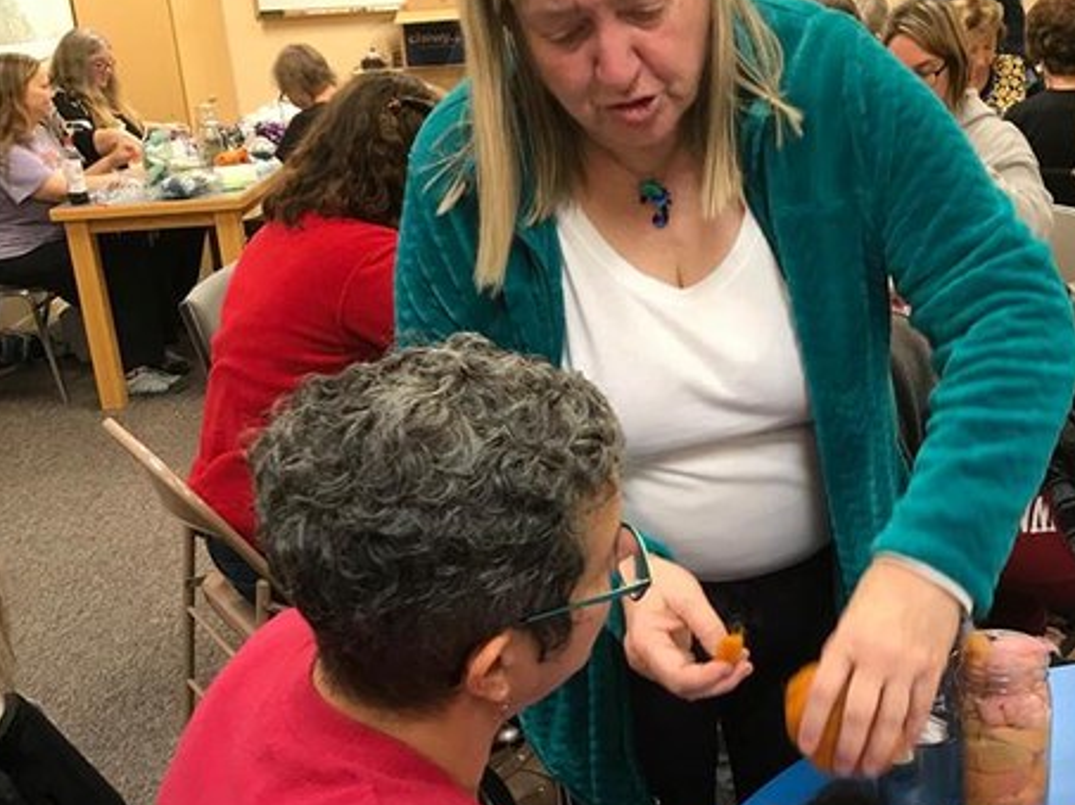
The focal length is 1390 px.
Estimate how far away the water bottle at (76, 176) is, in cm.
555.5
